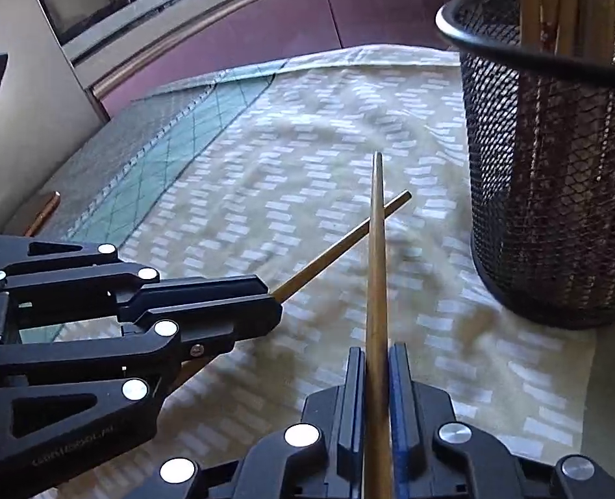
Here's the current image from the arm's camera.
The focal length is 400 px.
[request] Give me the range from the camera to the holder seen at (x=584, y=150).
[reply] 72 mm
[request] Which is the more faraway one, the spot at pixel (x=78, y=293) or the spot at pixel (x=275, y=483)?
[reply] the spot at pixel (x=78, y=293)
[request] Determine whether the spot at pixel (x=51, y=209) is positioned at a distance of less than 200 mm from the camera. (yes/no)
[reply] no
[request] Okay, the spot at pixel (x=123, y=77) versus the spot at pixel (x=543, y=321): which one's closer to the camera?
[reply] the spot at pixel (x=543, y=321)
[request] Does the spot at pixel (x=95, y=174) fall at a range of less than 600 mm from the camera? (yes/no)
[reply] yes
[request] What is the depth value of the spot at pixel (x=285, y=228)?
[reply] 204 mm
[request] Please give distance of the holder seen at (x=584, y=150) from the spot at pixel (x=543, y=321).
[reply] 71 mm
